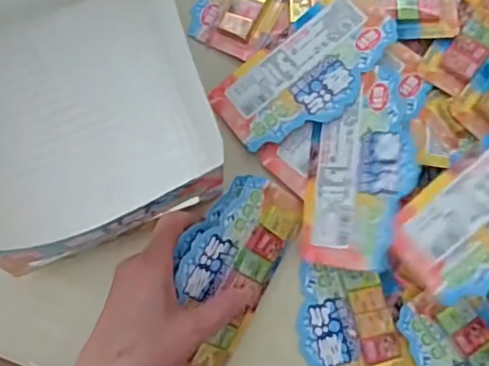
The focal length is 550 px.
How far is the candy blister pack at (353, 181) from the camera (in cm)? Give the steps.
Opposite edges: (385, 65), (345, 269)
Physical span ≈ 14.9 cm
Apparent span = sqrt((385 - 345)^2 + (269 - 65)^2) = 208 px
Distance from the camera = focal length * physical span / apparent span = 550 * 14.9 / 208 = 39.4 cm
